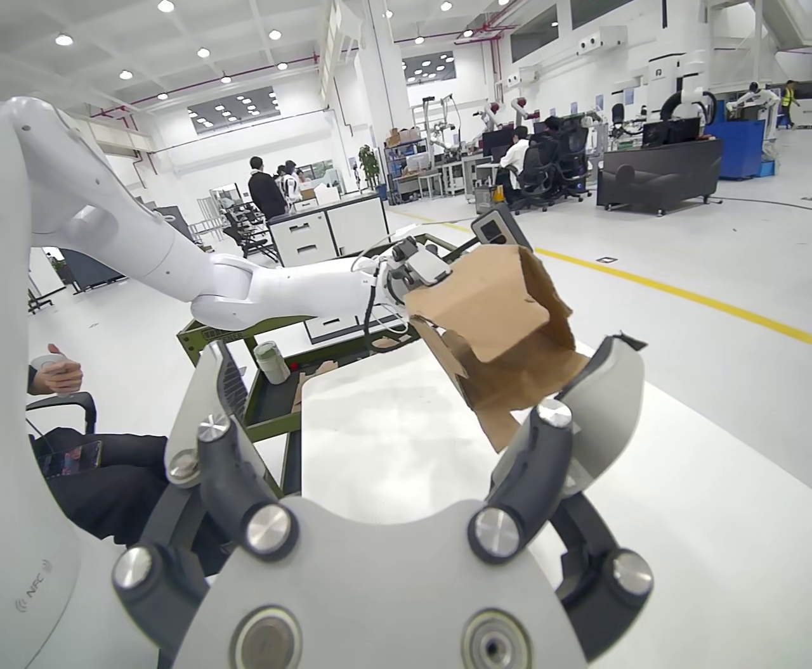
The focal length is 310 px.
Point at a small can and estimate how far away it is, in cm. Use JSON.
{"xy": [273, 361], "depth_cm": 101.0}
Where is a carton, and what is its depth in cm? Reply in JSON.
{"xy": [501, 331], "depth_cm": 15.4}
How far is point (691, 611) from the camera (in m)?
0.25
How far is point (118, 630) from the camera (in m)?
0.24
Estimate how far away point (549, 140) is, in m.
3.66
